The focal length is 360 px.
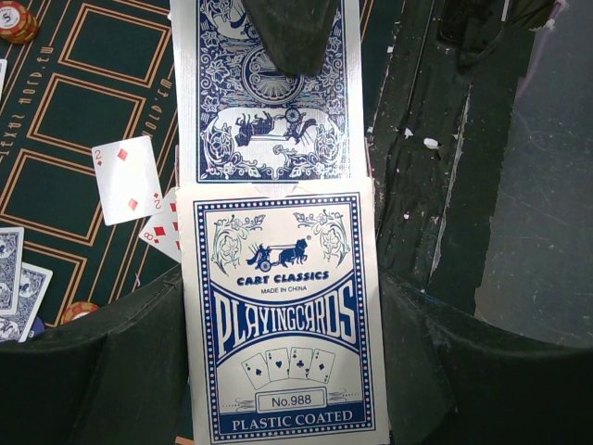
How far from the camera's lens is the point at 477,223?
400 millimetres

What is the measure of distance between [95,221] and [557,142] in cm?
52.8

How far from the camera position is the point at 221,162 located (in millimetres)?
122

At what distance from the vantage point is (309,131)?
0.413 feet

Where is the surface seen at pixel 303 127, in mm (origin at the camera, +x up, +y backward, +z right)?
(34, -126, 5)

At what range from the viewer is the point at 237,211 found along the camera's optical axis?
0.390 ft

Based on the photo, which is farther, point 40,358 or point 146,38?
point 146,38

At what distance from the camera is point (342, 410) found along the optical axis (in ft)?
0.155

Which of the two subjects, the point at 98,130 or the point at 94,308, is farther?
the point at 98,130

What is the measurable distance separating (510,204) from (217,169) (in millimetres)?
395

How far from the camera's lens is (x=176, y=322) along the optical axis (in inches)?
3.97

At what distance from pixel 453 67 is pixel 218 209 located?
1.389 feet

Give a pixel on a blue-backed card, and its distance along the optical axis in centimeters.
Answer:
(269, 102), 12.6 centimeters

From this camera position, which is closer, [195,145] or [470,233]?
[195,145]

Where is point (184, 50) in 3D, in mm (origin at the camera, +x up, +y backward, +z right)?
(61, -125, -36)

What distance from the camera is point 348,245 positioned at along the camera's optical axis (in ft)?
0.395

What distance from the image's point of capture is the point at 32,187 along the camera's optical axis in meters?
0.378

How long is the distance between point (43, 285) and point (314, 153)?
0.360 m
